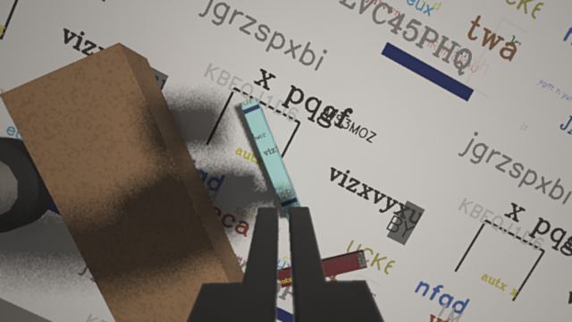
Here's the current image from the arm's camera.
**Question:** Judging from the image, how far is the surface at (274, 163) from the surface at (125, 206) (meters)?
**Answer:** 0.129

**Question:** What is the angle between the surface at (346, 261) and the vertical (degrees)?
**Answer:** 90

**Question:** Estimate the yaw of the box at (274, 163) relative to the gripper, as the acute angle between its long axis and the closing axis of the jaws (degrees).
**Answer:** 69

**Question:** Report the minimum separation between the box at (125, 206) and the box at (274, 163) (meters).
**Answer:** 0.067

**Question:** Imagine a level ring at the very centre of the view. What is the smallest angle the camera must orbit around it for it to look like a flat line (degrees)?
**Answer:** 85

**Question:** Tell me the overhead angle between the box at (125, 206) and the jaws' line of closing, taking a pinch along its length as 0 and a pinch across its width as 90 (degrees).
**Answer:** 68

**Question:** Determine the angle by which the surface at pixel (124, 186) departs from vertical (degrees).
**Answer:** 90

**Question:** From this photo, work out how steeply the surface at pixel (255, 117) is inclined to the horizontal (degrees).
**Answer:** 0

